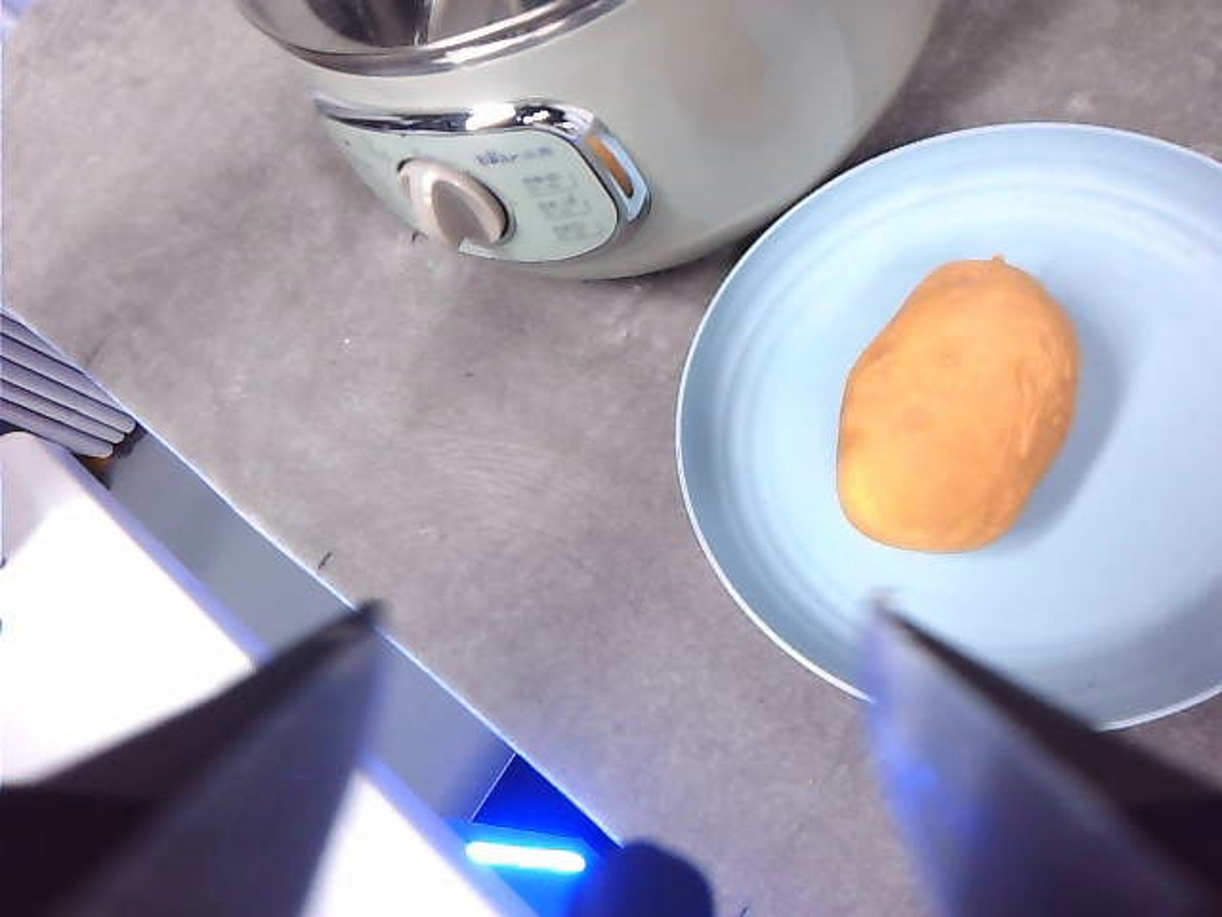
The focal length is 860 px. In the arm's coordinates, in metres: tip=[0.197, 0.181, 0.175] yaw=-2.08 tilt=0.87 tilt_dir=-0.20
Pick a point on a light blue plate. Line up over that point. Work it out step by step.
Light blue plate: pixel (1093, 602)
Going straight down, the gripper lands at: (795, 747)
Error right in the image ≈ 0.091 m
Error up in the image ≈ 0.037 m
Image right, in the arm's axes = (cos(yaw), sin(yaw)) = (cos(-2.08), sin(-2.08)) = (-0.487, -0.873)
Image up, in the arm's axes = (-sin(yaw), cos(yaw)) = (0.873, -0.487)
Move = error right × image right + error up × image up = 0.091 × (-0.487, -0.873) + 0.037 × (0.873, -0.487) = (-0.012, -0.097) m
New position = tip + move = (0.197, 0.181) + (-0.012, -0.097) = (0.185, 0.084) m
Distance to move = √((-0.012)² + (-0.097)²) = 0.098 m
Lined up before the move (within 0.02 m)? 0.098 ≥ 0.02, so no
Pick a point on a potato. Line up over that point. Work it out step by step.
Potato: pixel (957, 415)
Going straight down, the gripper lands at: (795, 747)
Error right in the image ≈ 0.060 m
Error up in the image ≈ 0.077 m
Image right, in the arm's axes = (cos(yaw), sin(yaw)) = (cos(-2.08), sin(-2.08)) = (-0.487, -0.873)
Image up, in the arm's axes = (-sin(yaw), cos(yaw)) = (0.873, -0.487)
Move = error right × image right + error up × image up = 0.060 × (-0.487, -0.873) + 0.077 × (0.873, -0.487) = (0.038, -0.090) m
New position = tip + move = (0.197, 0.181) + (0.038, -0.090) = (0.235, 0.091) m
Distance to move = √(0.038² + (-0.090)²) = 0.098 m
Lined up before the move (within 0.02 m)? 0.098 ≥ 0.02, so no
